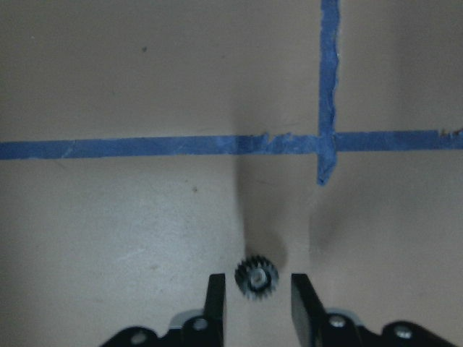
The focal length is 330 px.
fingers to the small black toothed bearing gear forward along the gripper's axis - 2.1 centimeters
in-hand camera vertical offset from the gripper axis to the small black toothed bearing gear - Up by 0.2 centimeters
